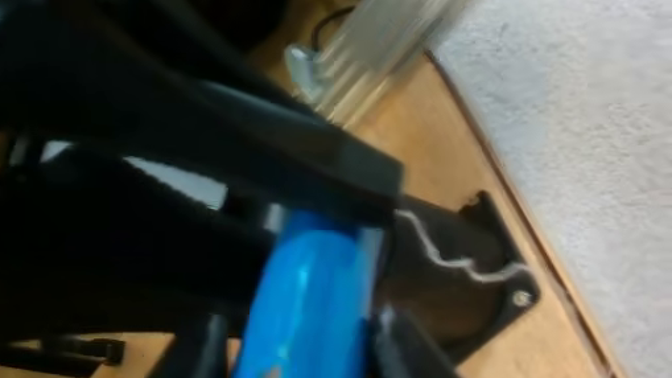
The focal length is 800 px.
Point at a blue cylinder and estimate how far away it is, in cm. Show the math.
Location: (302, 336)
Endpoints: (247, 324), (365, 337)
Apparent size = √((365 - 247)² + (337 - 324)²) = 119 px
Real size ≈ 1.5 cm
Distance = focal length · real size / apparent size = 800 · 1.5 / 119 = 10.1 cm
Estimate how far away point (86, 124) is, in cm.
13.1
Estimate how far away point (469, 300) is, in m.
0.415
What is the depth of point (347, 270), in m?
0.112
